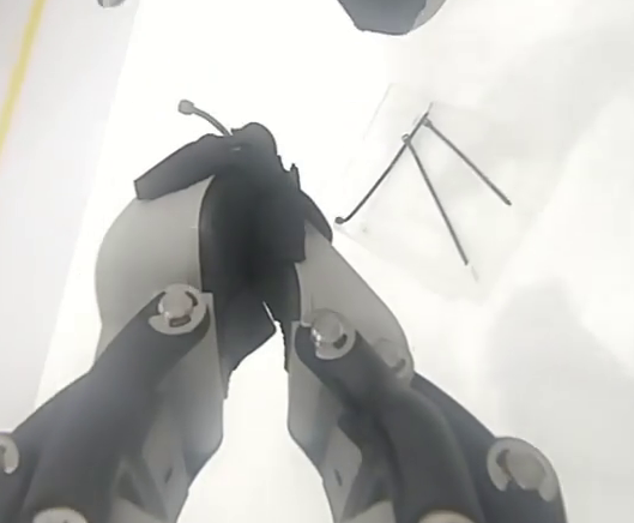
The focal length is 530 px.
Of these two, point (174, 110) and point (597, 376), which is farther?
point (174, 110)

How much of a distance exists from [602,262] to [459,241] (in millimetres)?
70

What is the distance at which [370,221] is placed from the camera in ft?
1.16

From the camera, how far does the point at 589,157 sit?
0.29 meters

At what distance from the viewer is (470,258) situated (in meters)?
0.32

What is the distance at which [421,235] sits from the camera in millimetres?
337

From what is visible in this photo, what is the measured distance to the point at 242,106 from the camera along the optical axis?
1.373 ft

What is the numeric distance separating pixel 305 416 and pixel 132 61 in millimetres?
502

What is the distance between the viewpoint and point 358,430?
85 millimetres

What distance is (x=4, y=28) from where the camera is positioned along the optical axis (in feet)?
6.68

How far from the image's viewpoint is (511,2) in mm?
318

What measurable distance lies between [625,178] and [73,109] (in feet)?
6.04

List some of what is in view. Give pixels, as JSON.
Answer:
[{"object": "zip tie", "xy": [205, 116]}]

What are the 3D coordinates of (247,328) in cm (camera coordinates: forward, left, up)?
(11.9, 1.6, -1.4)

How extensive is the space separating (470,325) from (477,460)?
244mm

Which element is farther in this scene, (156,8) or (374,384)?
(156,8)

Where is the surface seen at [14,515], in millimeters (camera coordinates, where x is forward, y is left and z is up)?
(67, 38, -31)

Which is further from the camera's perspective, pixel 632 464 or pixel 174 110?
pixel 174 110
